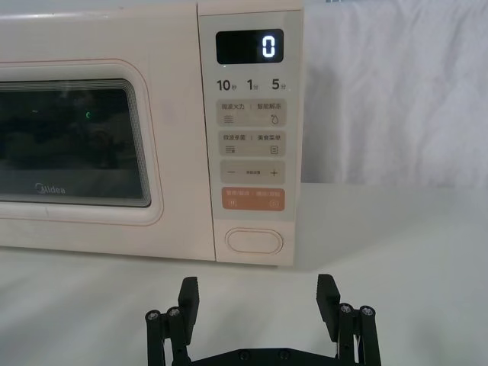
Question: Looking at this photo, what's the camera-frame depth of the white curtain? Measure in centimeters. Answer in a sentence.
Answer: I'd say 53.9 centimetres.

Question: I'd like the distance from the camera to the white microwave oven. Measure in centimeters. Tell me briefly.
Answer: 26.8 centimetres or so.

